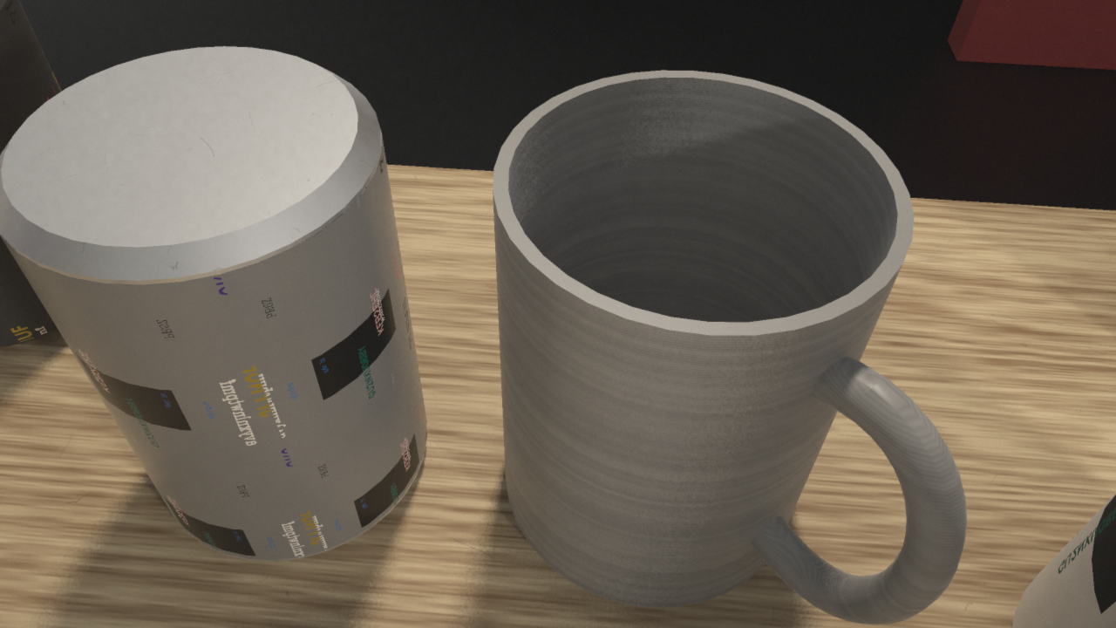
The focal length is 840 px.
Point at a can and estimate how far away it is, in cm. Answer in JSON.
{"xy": [229, 288], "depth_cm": 14.8}
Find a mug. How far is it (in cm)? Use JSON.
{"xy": [696, 408], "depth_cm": 15.3}
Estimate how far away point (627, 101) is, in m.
0.195
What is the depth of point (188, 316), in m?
0.150
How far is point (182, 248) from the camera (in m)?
0.143
